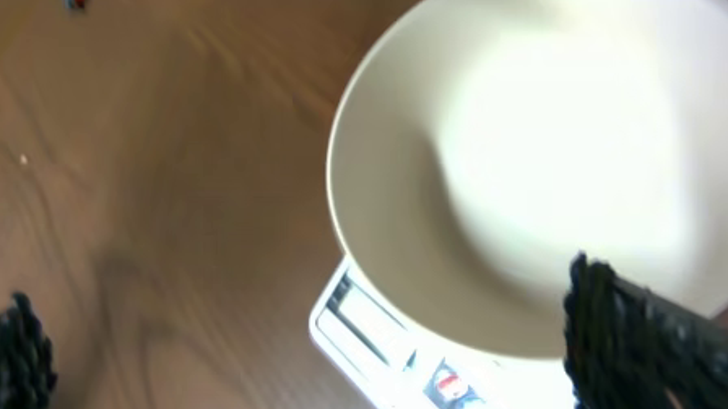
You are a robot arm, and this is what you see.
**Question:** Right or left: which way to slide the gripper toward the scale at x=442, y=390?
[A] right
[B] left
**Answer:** A

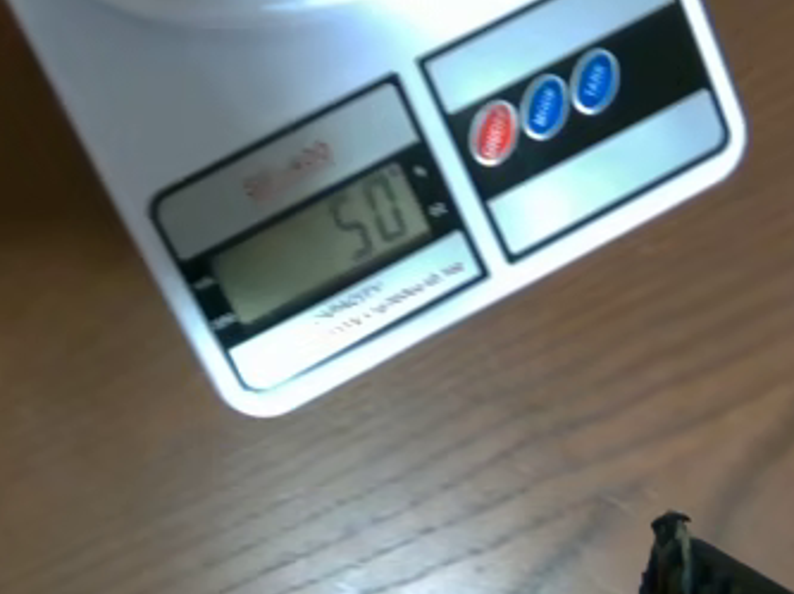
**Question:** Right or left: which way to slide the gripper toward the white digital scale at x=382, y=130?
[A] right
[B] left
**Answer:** A

